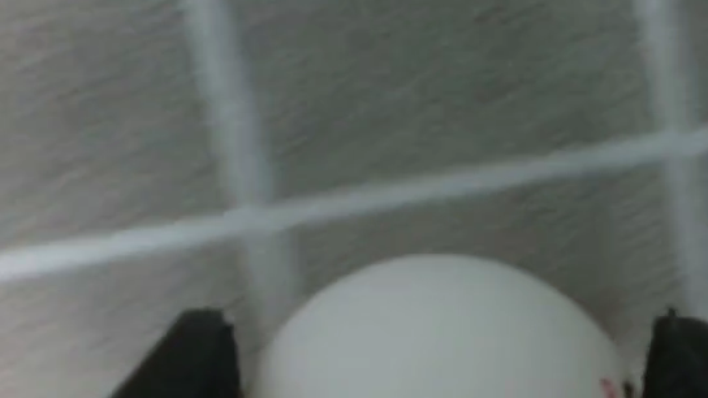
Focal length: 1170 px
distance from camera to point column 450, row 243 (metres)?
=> 0.12 metres
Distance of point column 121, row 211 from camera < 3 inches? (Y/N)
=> N
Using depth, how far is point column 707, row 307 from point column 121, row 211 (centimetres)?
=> 6 centimetres
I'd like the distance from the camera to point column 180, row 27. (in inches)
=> 5 inches
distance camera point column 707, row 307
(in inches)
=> 5 inches
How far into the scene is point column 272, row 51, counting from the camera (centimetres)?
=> 12 centimetres
